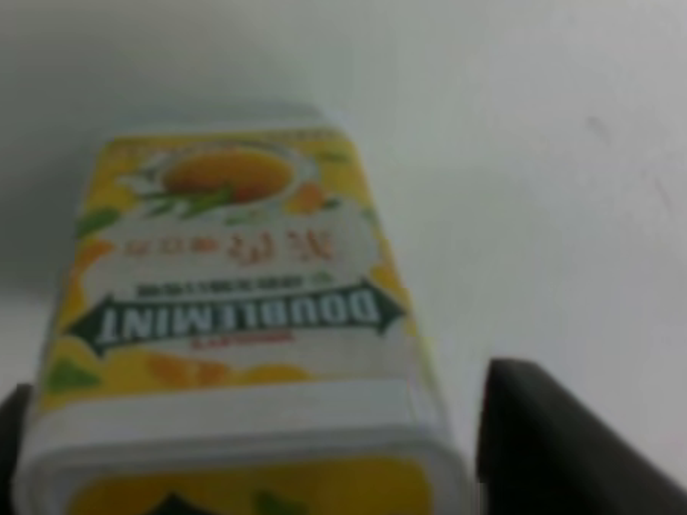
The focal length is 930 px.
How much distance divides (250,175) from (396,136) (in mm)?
38

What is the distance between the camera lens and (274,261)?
110mm

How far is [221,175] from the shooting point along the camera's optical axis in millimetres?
131

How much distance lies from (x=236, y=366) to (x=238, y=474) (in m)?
0.01

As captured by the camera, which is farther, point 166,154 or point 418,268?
point 418,268

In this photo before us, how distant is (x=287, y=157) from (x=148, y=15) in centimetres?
3.3

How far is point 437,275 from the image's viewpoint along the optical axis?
17.5cm

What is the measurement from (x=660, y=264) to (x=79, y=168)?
10.8 cm

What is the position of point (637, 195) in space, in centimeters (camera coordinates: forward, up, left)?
(17.2, 1.1, -5.3)

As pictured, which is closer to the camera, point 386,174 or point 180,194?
point 180,194

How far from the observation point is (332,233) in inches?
4.57

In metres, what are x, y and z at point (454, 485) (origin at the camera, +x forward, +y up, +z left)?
(0.092, -0.022, -0.011)

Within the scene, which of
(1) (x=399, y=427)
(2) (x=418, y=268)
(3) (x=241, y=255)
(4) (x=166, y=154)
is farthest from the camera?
(2) (x=418, y=268)

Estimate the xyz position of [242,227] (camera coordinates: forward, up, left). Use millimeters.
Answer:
(118, 4, 13)

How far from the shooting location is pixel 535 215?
0.17m

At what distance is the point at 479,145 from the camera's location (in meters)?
0.16

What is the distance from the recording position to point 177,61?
0.15m

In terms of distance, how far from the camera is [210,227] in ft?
0.39

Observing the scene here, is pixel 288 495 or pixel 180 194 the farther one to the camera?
pixel 180 194

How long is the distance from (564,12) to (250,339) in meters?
0.09

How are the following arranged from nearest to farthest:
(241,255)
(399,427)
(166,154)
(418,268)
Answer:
1. (399,427)
2. (241,255)
3. (166,154)
4. (418,268)

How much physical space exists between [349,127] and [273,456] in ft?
0.27

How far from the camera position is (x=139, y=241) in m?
0.12
